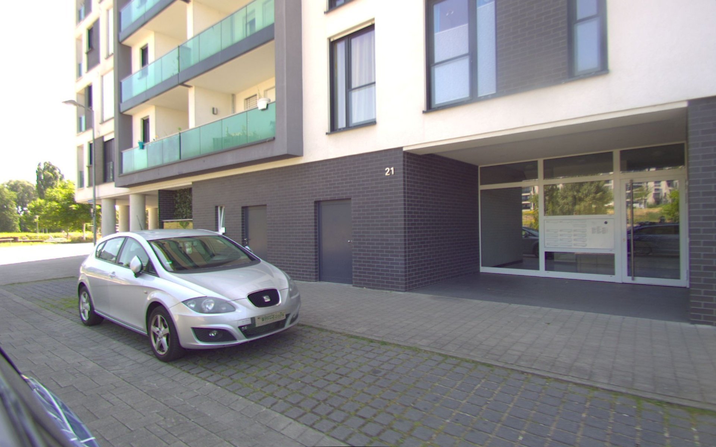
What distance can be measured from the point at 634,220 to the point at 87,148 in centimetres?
2301

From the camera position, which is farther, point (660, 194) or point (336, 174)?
point (660, 194)

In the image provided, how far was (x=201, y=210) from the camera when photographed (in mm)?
12472

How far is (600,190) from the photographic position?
1189cm

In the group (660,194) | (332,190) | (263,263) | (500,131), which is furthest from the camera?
(660,194)

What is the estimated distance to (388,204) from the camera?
7989 mm

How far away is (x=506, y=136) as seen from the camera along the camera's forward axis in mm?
6819

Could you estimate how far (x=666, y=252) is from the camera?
11202 millimetres

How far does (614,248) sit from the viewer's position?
8414mm

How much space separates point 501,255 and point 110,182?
16.9 m

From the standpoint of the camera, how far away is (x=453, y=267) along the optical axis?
30.4 feet

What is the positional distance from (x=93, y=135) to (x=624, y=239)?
2168cm

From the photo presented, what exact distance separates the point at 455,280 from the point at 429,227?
1586 mm

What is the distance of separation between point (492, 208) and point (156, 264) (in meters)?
8.62

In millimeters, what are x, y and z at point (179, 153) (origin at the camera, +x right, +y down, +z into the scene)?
(-5787, -2235, 12450)

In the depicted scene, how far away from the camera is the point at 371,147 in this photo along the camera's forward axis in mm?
8158

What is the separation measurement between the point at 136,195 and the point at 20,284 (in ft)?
21.0

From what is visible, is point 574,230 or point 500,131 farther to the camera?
point 574,230

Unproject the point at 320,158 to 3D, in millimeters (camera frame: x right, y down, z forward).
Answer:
(-781, -1516, 9096)

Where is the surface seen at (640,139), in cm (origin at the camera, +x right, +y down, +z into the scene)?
(615, -171, 793)

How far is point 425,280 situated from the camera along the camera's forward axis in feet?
27.0

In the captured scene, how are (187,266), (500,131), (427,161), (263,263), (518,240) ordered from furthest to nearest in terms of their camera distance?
(518,240) > (427,161) > (500,131) > (187,266) > (263,263)

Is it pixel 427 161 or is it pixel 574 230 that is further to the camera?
pixel 574 230
